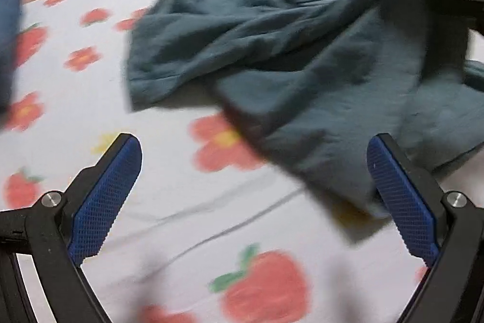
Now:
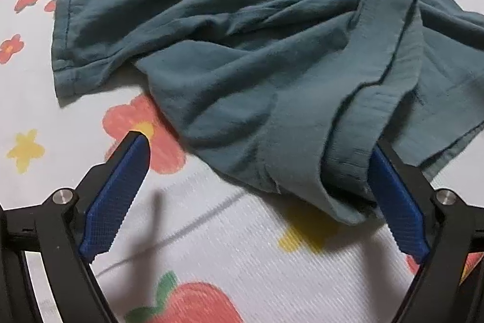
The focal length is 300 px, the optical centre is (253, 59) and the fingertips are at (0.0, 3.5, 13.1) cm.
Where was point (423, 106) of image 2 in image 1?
[436, 132]
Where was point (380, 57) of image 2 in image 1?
[401, 90]
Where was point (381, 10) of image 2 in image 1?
[403, 54]
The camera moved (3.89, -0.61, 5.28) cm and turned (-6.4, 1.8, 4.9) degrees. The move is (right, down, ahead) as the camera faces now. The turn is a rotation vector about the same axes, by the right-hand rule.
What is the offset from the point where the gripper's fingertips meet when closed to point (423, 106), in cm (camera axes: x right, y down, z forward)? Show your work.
In image 1: (436, 132)
Lens distortion: too large to triangulate
Depth by eye ≈ 15.2 cm
Right of the camera ≈ 9.8 cm
Down from the camera ≈ 2.7 cm
Offset = (right, down, depth) − fingertips = (9.8, 2.7, 15.2) − (0.0, 3.5, 13.1) = (9.8, -0.8, 2.1) cm
Is that point where the fingertips would close? no
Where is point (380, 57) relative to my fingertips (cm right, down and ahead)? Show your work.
In image 1: (401, 90)
Lens distortion: too large to triangulate
Depth by eye ≈ 13.7 cm
Right of the camera ≈ 6.2 cm
Down from the camera ≈ -0.1 cm
Offset = (right, down, depth) − fingertips = (6.2, -0.1, 13.7) − (0.0, 3.5, 13.1) = (6.2, -3.6, 0.6) cm
Is that point where the fingertips would close? no
